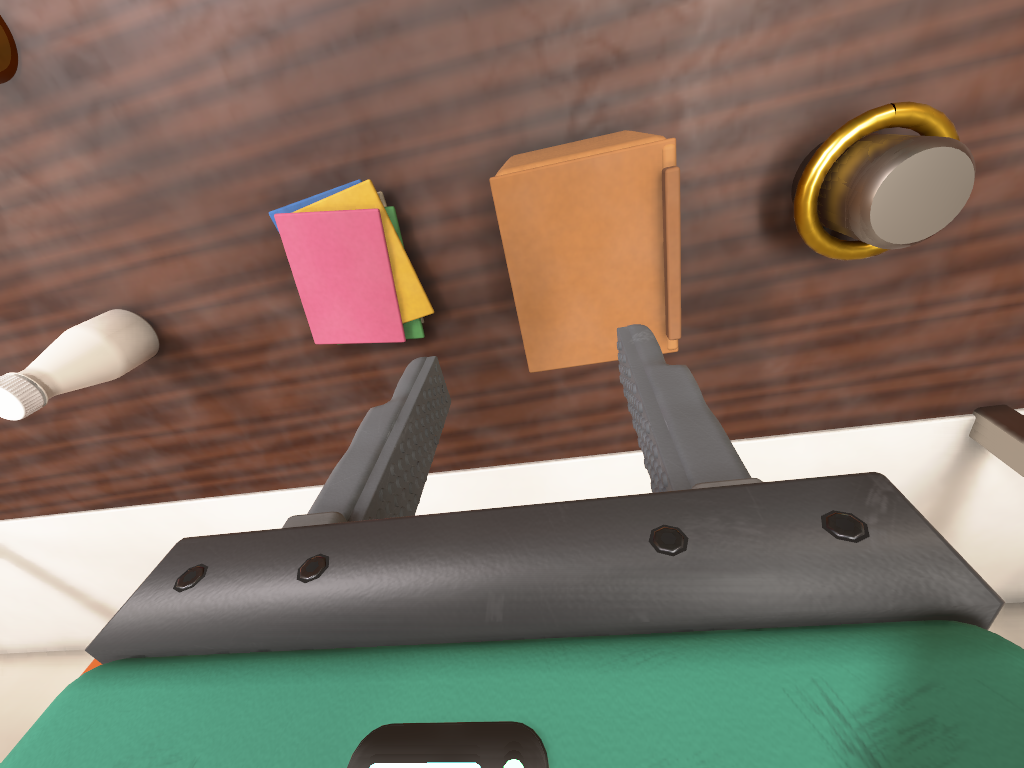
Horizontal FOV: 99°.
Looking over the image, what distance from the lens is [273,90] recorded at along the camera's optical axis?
1.091 ft

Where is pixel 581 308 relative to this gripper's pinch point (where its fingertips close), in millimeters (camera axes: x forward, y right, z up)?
(124, 38, 42)

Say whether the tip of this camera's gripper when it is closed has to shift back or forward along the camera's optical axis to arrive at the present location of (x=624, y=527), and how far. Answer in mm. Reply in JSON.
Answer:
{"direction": "back", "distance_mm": 93}

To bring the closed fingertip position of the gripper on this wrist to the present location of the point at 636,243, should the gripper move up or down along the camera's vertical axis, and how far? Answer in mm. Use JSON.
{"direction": "up", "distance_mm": 75}

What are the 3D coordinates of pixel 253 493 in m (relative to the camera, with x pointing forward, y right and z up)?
(0.563, -0.333, -0.141)

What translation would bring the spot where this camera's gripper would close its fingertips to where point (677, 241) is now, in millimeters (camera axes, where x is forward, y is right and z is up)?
(92, 86, 74)

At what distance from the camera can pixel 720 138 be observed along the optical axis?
33.1 cm

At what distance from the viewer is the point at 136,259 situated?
0.410 m

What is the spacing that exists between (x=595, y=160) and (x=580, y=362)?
122 mm

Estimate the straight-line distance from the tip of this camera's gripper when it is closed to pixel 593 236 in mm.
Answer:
135

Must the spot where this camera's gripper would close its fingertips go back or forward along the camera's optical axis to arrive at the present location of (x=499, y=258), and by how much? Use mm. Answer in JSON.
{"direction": "forward", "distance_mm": 236}

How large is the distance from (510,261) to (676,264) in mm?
96

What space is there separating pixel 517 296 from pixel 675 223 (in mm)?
99

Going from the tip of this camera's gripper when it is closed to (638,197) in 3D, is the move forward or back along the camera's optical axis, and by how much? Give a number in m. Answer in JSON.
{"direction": "forward", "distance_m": 0.089}

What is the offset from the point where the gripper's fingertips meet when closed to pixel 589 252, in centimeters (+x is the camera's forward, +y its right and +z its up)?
(10.6, 4.0, 7.2)

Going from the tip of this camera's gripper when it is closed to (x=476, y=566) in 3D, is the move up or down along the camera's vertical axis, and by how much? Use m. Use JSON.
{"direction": "down", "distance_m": 0.031}

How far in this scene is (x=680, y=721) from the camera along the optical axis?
40 millimetres

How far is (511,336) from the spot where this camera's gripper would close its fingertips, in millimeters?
278

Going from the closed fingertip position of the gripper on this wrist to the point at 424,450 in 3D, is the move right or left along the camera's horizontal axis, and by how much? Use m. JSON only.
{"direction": "left", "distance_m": 0.032}

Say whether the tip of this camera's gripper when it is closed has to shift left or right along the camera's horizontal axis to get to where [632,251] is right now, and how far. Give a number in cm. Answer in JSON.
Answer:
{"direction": "right", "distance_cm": 6.5}
